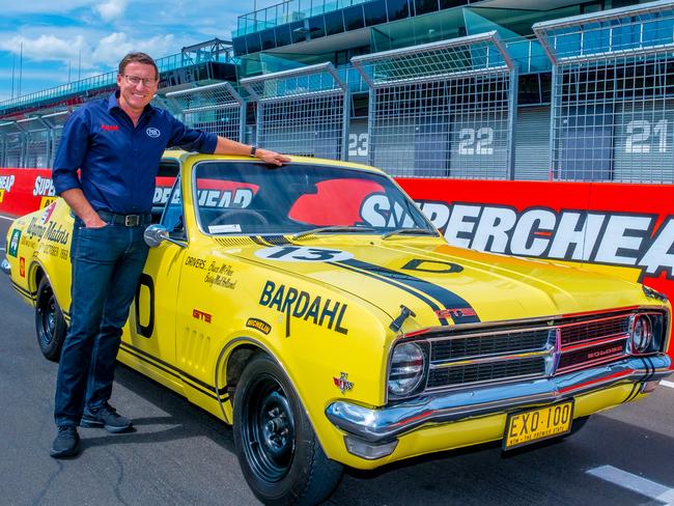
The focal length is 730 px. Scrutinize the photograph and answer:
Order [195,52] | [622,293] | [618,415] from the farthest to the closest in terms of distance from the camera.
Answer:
[195,52], [618,415], [622,293]

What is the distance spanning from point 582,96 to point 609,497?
458cm

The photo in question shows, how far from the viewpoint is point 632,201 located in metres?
6.11

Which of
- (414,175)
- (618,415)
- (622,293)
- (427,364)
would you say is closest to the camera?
(427,364)

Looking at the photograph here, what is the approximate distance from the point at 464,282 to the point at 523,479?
3.80 feet

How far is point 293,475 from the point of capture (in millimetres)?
3078

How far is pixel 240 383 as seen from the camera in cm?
341

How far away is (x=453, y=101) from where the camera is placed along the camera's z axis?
809 cm

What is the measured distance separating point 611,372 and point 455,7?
26.7 m

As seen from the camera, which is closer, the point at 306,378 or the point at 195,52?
the point at 306,378

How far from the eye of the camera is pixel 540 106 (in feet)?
29.8

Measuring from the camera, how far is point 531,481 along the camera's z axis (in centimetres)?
367

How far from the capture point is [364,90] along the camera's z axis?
37.0 feet

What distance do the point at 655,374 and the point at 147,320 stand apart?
2795 mm

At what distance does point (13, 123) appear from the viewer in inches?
826

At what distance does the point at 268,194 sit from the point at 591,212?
3295 mm

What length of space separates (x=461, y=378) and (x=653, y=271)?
346 centimetres

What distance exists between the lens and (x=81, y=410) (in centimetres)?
402

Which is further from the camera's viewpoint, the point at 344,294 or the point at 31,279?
the point at 31,279

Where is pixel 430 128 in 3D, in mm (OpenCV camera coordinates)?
(1097, -1460, 8484)

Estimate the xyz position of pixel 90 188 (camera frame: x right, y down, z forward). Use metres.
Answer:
(-1.35, -0.36, 3.98)

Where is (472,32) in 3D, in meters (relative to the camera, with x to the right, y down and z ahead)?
(5.06, -8.24, 27.16)

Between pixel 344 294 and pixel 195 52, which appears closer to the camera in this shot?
pixel 344 294
